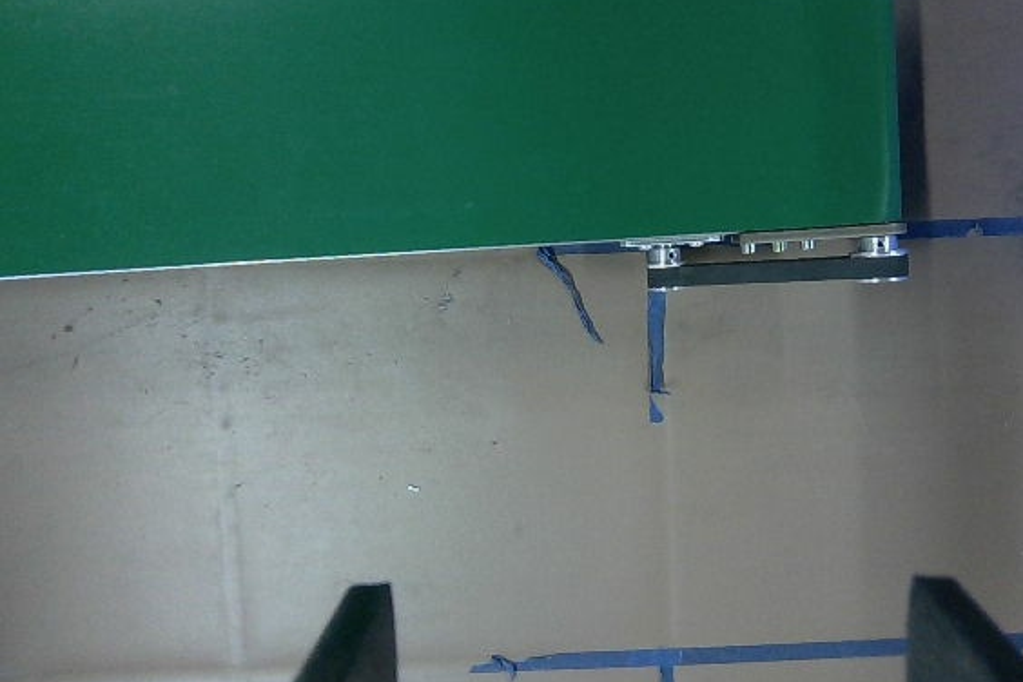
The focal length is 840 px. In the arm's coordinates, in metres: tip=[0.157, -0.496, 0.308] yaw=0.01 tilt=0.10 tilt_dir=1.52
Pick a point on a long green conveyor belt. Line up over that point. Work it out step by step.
Long green conveyor belt: at (679, 69)
Going straight down, the gripper lands at: (605, 392)
Offset right in the picture ≈ 0.036 m
Offset up in the picture ≈ 0.160 m
Picture right, in the arm's axes = (cos(yaw), sin(yaw)) = (cos(0.01), sin(0.01)) = (1.000, 0.010)
Picture up, in the arm's axes = (-sin(yaw), cos(yaw)) = (-0.010, 1.000)
Move = offset right * picture right + offset up * picture up = 0.036 * (1.000, 0.010) + 0.160 * (-0.010, 1.000) = (0.034, 0.160) m
Goal = tip + move = (0.157, -0.496) + (0.034, 0.160) = (0.191, -0.336) m
Length of the move = sqrt(0.034^2 + 0.160^2) = 0.164 m
Lined up already (within 0.02 m)? 0.164 >= 0.02, so no
